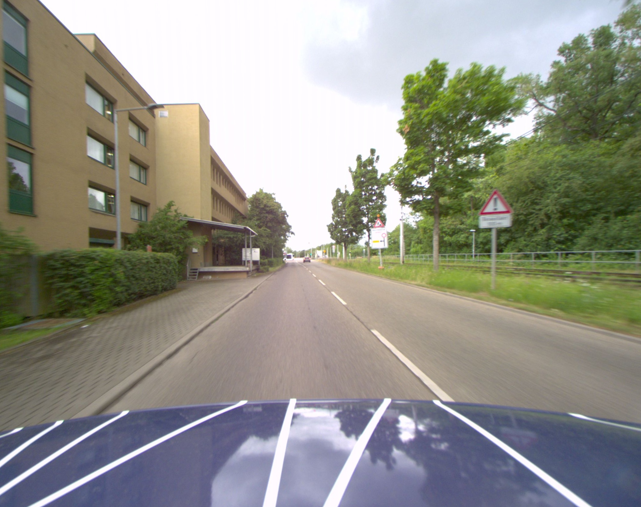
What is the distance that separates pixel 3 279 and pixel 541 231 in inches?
1250

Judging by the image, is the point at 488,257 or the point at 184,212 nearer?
the point at 184,212

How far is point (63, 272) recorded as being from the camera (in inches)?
271

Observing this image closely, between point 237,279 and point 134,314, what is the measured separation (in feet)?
40.1

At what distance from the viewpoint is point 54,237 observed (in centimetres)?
1135

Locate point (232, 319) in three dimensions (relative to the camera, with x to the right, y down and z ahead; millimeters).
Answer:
(-2476, 1821, 7509)

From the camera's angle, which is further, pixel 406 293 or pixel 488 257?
pixel 488 257

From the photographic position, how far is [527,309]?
744 cm

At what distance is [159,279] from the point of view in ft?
36.8

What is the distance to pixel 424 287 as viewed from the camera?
12460mm

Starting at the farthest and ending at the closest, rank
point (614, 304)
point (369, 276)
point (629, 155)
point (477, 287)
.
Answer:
point (629, 155) → point (369, 276) → point (477, 287) → point (614, 304)

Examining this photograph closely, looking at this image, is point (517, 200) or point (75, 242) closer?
point (75, 242)

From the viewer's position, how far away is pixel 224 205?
34.6 m

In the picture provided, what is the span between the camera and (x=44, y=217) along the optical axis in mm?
10844

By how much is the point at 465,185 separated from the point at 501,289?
667 centimetres

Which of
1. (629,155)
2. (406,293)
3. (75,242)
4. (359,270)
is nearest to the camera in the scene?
(406,293)

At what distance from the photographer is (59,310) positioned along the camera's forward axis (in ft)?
22.5

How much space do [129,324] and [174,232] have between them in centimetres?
1277

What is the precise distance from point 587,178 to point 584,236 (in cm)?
595

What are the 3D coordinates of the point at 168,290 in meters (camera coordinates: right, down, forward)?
(-7.30, 1.75, 12.64)

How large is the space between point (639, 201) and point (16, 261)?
3715cm

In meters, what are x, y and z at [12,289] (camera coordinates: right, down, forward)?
(-8.18, 0.94, 6.59)

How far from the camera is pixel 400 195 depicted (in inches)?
595
